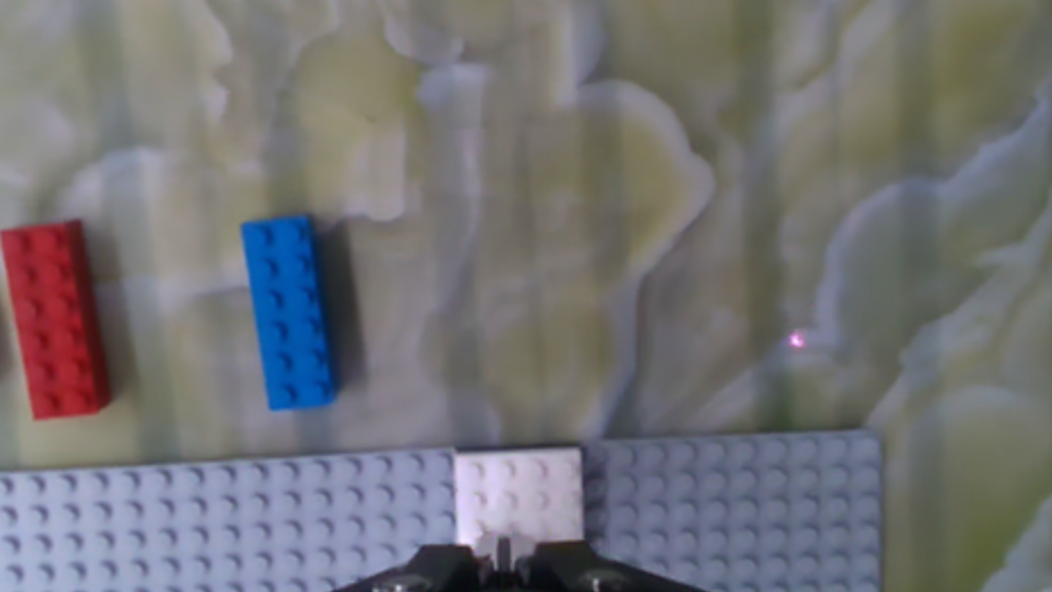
<question>What's the grasp width for the blue block near (293,330)?</question>
<answer>1.6 cm</answer>
<question>Quick one: depth of the big grey studded baseplate near (740,513)?</question>
<answer>27.1 cm</answer>
<question>From end to end, how long is the blue block near (293,330)?</question>
<answer>4.7 cm</answer>
<question>Estimate the actual length of the red block near (46,257).</question>
<answer>4.6 cm</answer>
